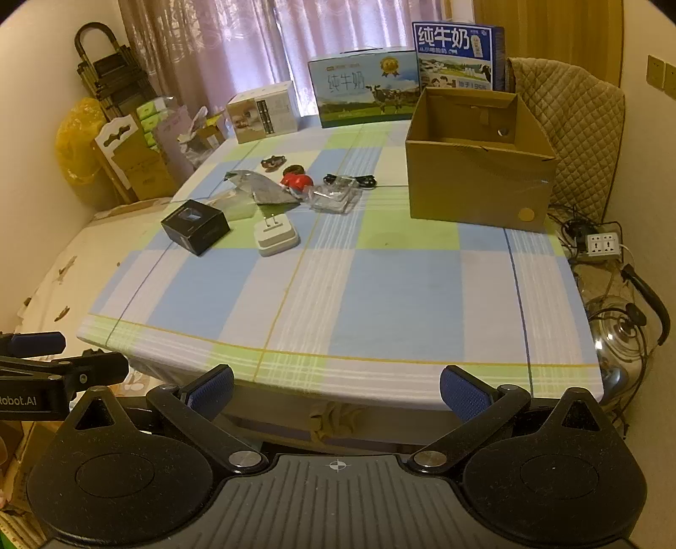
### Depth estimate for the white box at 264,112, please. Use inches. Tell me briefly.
About 29.5 inches from the camera.

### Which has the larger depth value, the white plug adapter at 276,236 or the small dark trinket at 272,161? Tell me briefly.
The small dark trinket.

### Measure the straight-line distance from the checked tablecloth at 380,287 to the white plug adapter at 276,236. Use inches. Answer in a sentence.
It comes to 6.9 inches.

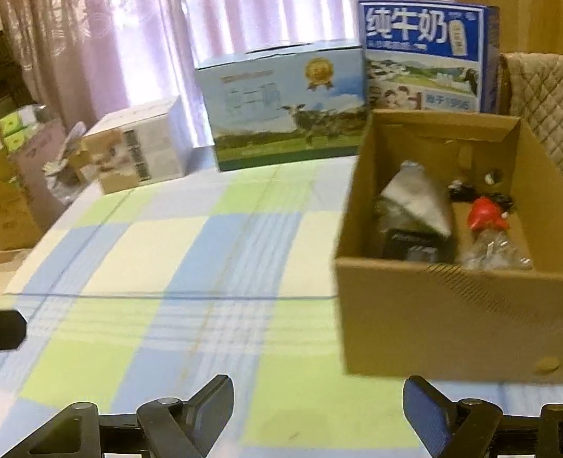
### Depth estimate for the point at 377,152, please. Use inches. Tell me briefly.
About 21.4 inches from the camera.

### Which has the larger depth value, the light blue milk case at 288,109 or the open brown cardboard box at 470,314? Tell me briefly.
The light blue milk case.

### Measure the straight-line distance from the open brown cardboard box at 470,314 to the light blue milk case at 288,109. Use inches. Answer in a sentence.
It comes to 19.3 inches.

